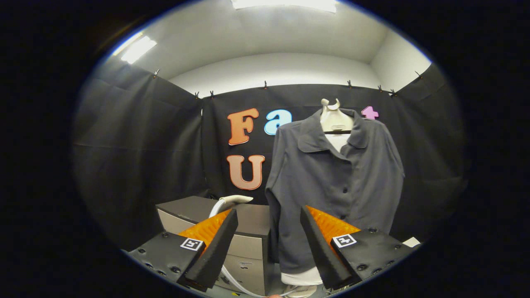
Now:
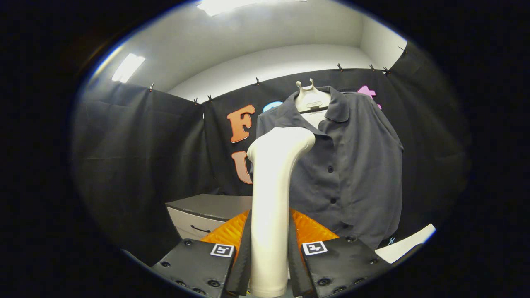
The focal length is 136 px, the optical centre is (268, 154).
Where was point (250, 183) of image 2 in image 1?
[245, 189]
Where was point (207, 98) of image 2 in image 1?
[208, 94]
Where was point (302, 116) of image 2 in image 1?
[326, 137]
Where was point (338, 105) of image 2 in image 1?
[360, 132]
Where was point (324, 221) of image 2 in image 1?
hidden
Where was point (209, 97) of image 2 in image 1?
[211, 93]
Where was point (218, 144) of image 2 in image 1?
[213, 144]
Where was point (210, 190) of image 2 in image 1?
[199, 191]
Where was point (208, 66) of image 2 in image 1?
[215, 61]
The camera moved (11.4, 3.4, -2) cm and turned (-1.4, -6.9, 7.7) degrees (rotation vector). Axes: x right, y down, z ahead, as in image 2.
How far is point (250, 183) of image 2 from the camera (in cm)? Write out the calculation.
In image 1: (245, 189)
Lens distortion: too large to triangulate
Depth by eye ≈ 115.6 cm
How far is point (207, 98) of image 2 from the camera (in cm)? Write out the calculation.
In image 1: (208, 94)
Lens distortion: too large to triangulate
Depth by eye ≈ 131.7 cm
